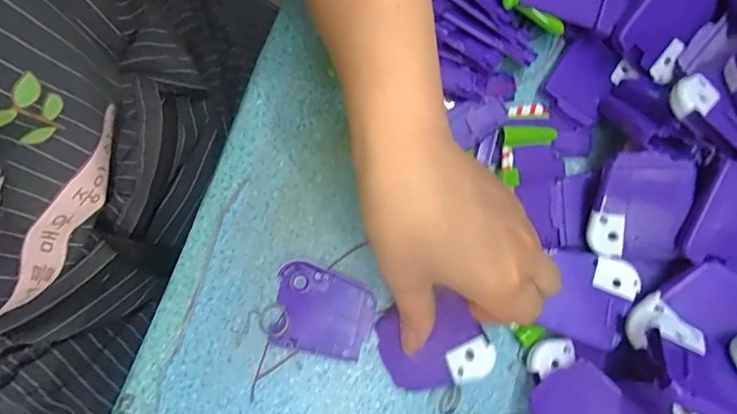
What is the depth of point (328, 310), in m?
0.30
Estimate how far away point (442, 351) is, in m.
0.29
